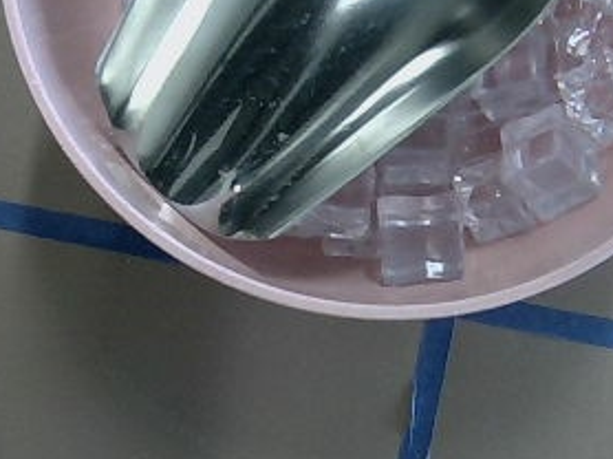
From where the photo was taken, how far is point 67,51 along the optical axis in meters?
0.29

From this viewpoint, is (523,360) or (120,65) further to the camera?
(523,360)

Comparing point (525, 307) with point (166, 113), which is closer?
point (166, 113)

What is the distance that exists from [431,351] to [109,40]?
0.491 feet

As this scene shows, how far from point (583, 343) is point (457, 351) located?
4.3cm

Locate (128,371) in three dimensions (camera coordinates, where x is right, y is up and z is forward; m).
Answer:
(-0.061, -0.049, 0.346)

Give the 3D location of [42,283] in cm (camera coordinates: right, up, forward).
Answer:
(-9.1, -1.9, 34.9)

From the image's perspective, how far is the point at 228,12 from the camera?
0.942 feet

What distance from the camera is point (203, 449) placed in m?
0.34

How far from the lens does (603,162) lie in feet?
1.01

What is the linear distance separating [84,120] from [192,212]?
0.04 meters

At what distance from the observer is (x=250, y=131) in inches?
11.53

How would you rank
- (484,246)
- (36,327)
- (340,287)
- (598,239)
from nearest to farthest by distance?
(598,239) → (340,287) → (484,246) → (36,327)

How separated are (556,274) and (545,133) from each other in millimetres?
64

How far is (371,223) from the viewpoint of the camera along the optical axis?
1.004 feet

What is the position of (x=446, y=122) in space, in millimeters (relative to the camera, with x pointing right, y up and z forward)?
(41, 31, 307)

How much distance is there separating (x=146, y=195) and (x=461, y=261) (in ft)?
0.31

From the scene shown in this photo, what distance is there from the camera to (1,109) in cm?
35.7

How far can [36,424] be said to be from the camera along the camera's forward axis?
1.122 feet

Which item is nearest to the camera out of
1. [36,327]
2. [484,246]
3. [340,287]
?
[340,287]

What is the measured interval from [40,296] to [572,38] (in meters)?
0.19

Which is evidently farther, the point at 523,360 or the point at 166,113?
the point at 523,360

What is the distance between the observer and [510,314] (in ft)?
1.16
